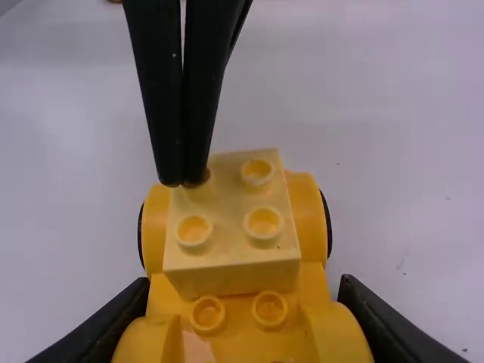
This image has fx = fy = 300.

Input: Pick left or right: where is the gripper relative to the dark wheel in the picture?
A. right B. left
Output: B.
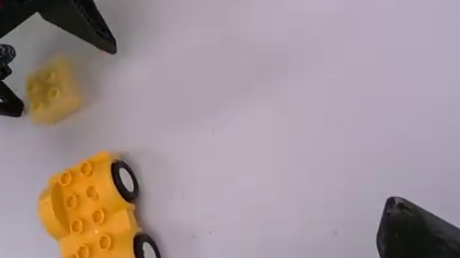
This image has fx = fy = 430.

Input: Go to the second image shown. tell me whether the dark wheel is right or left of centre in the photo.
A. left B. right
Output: A.
